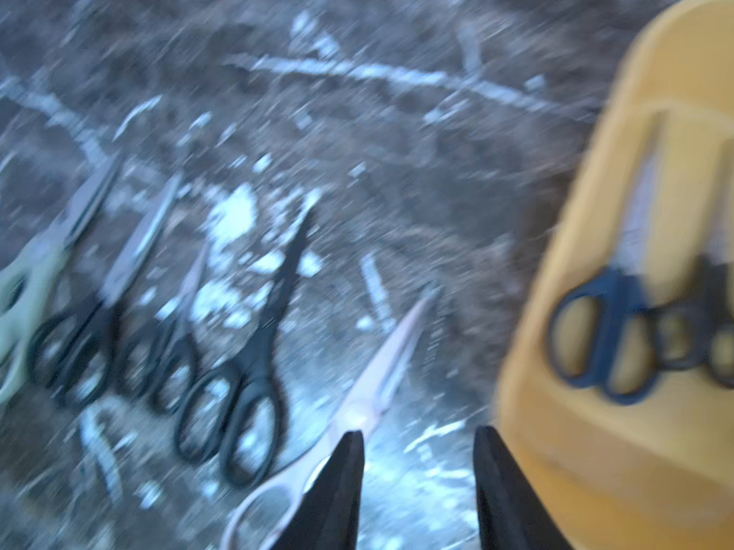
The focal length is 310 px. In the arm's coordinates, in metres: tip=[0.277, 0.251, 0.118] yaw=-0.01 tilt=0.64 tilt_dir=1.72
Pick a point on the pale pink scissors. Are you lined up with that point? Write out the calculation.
Pale pink scissors: pixel (367, 401)
Spot straight below the gripper: (434, 385)
Offset right in the image ≈ -0.041 m
Offset up in the image ≈ -0.009 m
Image right, in the arm's axes = (cos(yaw), sin(yaw)) = (cos(-0.01), sin(-0.01)) = (1.000, -0.010)
Image up, in the arm's axes = (-sin(yaw), cos(yaw)) = (0.010, 1.000)
Move = offset right · image right + offset up · image up = -0.041 · (1.000, -0.010) + (-0.009) · (0.010, 1.000) = (-0.041, -0.009) m
Target = tip + move = (0.277, 0.251) + (-0.041, -0.009) = (0.236, 0.242) m
Distance to move = √((-0.041)² + (-0.009)²) = 0.042 m
Lined up (within 0.02 m)? 0.042 ≥ 0.02, so no
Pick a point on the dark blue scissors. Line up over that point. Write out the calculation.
Dark blue scissors: pixel (614, 287)
Spot straight below the gripper: (434, 385)
Offset right in the image ≈ 0.106 m
Offset up in the image ≈ 0.056 m
Image right, in the arm's axes = (cos(yaw), sin(yaw)) = (cos(-0.01), sin(-0.01)) = (1.000, -0.010)
Image up, in the arm's axes = (-sin(yaw), cos(yaw)) = (0.010, 1.000)
Move = offset right · image right + offset up · image up = 0.106 · (1.000, -0.010) + 0.056 · (0.010, 1.000) = (0.107, 0.055) m
Target = tip + move = (0.277, 0.251) + (0.107, 0.055) = (0.384, 0.306) m
Distance to move = √(0.107² + 0.055²) = 0.120 m
Lined up before the move (within 0.02 m)? 0.120 ≥ 0.02, so no
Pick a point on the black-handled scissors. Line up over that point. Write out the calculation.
Black-handled scissors: pixel (246, 371)
Spot straight below the gripper: (434, 385)
Offset right in the image ≈ -0.125 m
Offset up in the image ≈ 0.006 m
Image right, in the arm's axes = (cos(yaw), sin(yaw)) = (cos(-0.01), sin(-0.01)) = (1.000, -0.010)
Image up, in the arm's axes = (-sin(yaw), cos(yaw)) = (0.010, 1.000)
Move = offset right · image right + offset up · image up = -0.125 · (1.000, -0.010) + 0.006 · (0.010, 1.000) = (-0.125, 0.007) m
Target = tip + move = (0.277, 0.251) + (-0.125, 0.007) = (0.152, 0.258) m
Distance to move = √((-0.125)² + 0.007²) = 0.125 m
Lined up before the move (within 0.02 m)? 0.125 ≥ 0.02, so no
